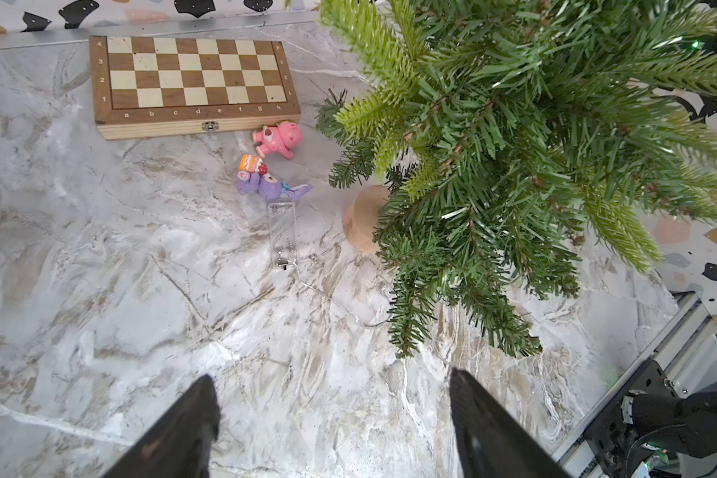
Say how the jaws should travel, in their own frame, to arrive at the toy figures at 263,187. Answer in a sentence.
The gripper should go 90 mm to the left, 58 mm down and 293 mm forward.
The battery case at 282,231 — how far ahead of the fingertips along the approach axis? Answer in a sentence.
Looking down the gripper's axis, the fingertips are behind the battery case at 282,231 by 282 mm.
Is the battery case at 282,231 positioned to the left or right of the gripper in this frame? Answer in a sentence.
The lateral correction needed for the battery case at 282,231 is to the left.
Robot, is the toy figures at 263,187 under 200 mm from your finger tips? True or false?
false
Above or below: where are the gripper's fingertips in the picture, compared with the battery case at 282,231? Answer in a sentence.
In the picture, the gripper's fingertips are below the battery case at 282,231.
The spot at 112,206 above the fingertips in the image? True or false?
True.
